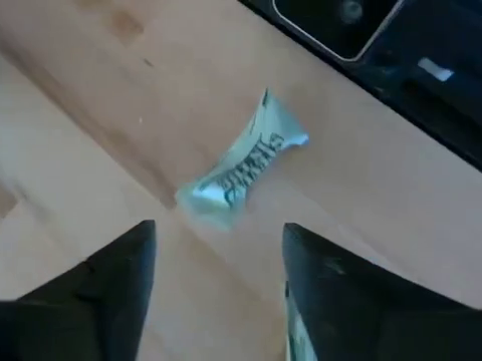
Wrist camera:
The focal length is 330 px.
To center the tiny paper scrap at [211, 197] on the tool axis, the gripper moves 0.3 centimetres to the left and 0.2 centimetres up.
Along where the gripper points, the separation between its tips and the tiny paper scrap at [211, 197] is 3.4 centimetres.
